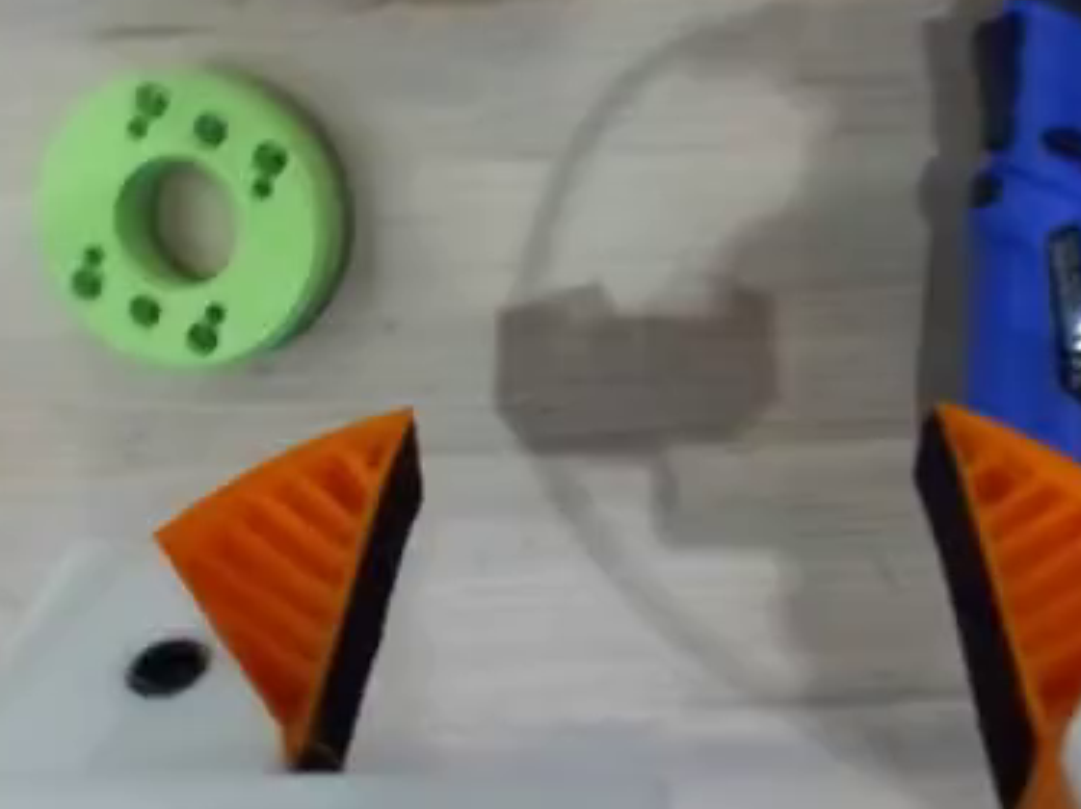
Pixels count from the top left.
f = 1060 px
Q1. Give your best guess for how wide the green disc is. I need it in mm. Leave out the unit.
A1. 91

Q2. please estimate depth for the green disc
I need it in mm. Leave out the unit.
A2. 306

